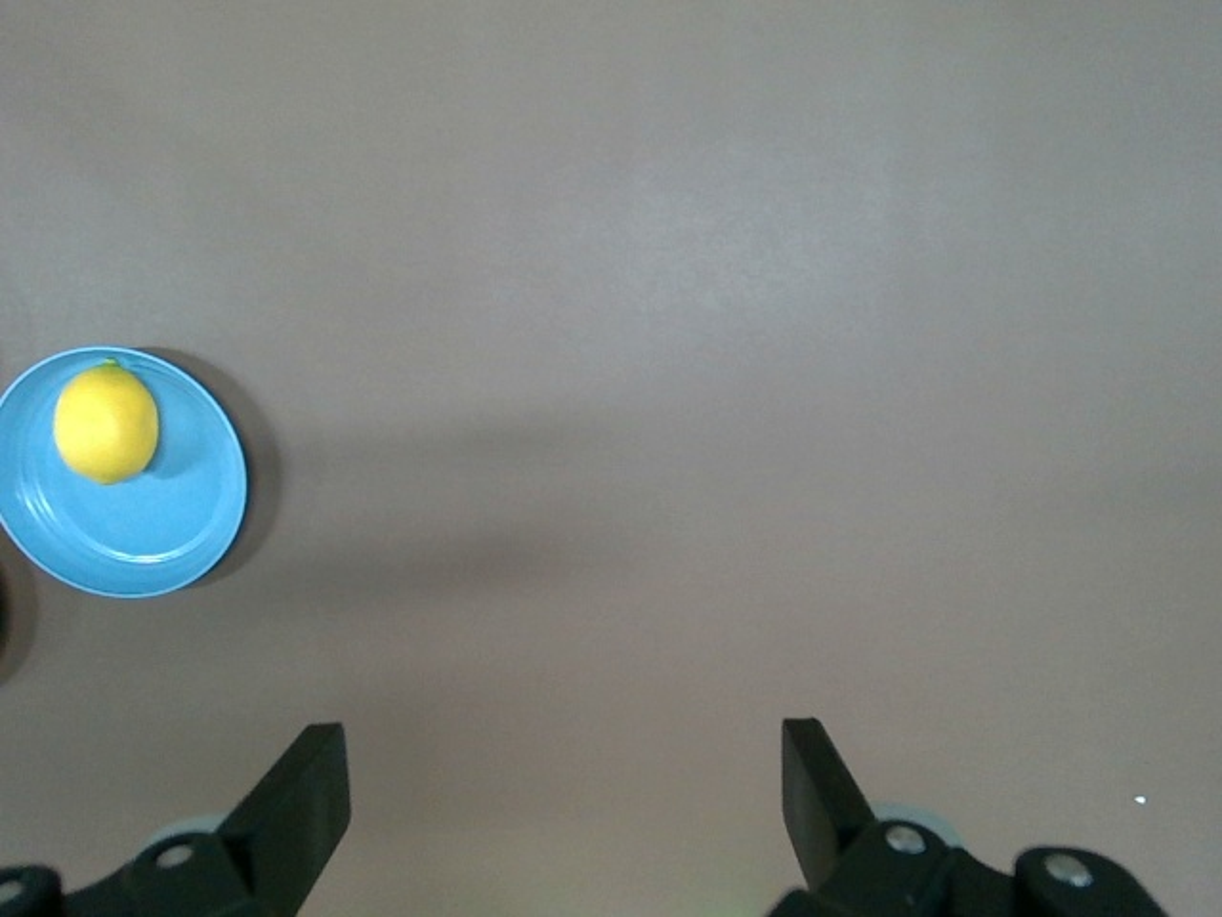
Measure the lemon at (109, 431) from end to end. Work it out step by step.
Real size ≈ 8.0 cm
Endpoints: (80, 373), (132, 476)
Size in the image = √((132 - 80)² + (476 - 373)²) = 115 px
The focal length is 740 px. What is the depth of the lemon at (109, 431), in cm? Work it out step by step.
Depth = focal length × real size / size in the image = 740 × 8.0 / 115 = 51.5 cm
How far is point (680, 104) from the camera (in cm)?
54.7
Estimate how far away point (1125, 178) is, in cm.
56.1
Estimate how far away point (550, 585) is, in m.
0.611
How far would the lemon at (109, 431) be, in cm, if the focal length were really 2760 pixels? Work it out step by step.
Depth = focal length × real size / size in the image = 2760 × 8.0 / 115 = 192.0 cm
